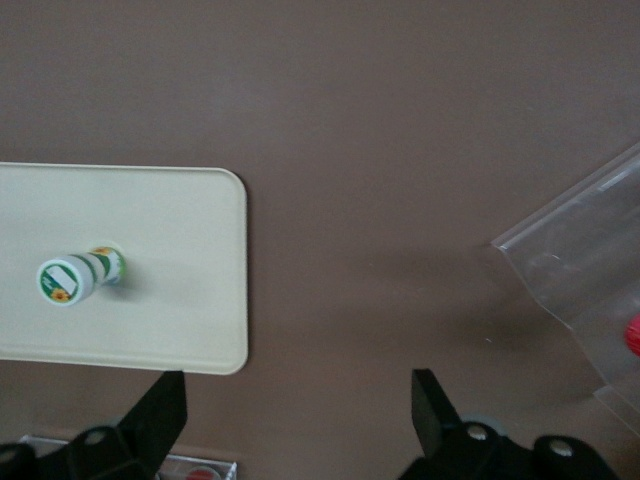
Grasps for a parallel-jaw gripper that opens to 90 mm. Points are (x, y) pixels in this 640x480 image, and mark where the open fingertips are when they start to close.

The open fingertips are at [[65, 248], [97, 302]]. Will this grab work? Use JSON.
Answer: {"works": true}

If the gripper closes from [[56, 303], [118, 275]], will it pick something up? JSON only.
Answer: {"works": true}

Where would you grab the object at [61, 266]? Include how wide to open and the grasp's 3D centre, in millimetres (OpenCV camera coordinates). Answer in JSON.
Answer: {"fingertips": [[64, 246], [92, 305]], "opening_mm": 75, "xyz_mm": [-286, 42, 444]}

